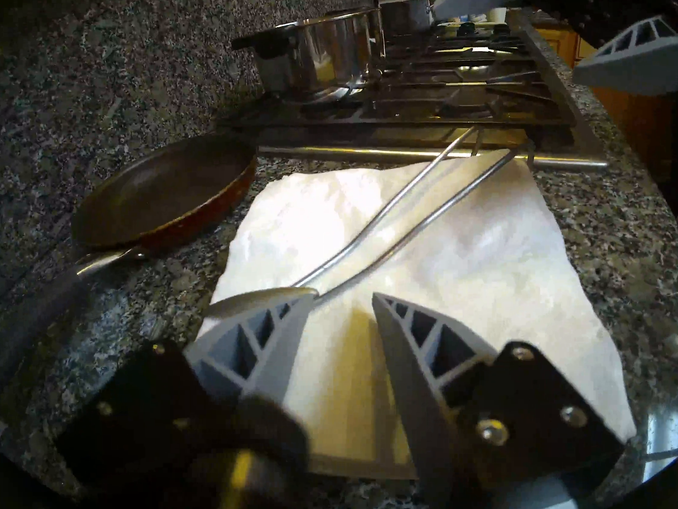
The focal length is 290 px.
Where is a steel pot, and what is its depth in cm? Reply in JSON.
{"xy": [310, 60], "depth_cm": 36.0}
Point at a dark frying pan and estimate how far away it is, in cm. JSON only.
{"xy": [157, 202], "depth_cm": 31.1}
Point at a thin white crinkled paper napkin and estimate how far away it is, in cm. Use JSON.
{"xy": [491, 267], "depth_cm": 12.5}
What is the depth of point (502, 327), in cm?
10.5
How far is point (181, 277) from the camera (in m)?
0.229
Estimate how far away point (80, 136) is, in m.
0.321
